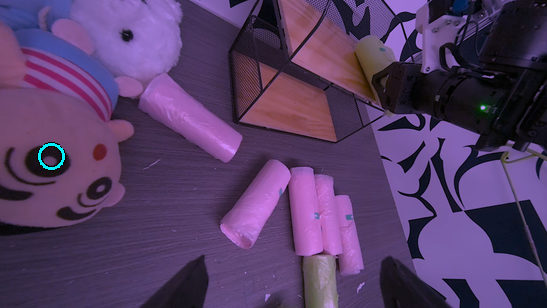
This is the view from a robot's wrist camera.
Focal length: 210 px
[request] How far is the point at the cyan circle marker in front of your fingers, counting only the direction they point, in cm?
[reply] 7.1cm.
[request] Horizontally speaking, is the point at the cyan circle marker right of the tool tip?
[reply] nope
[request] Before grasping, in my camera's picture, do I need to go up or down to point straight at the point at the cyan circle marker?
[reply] Up in the wrist-cam view.
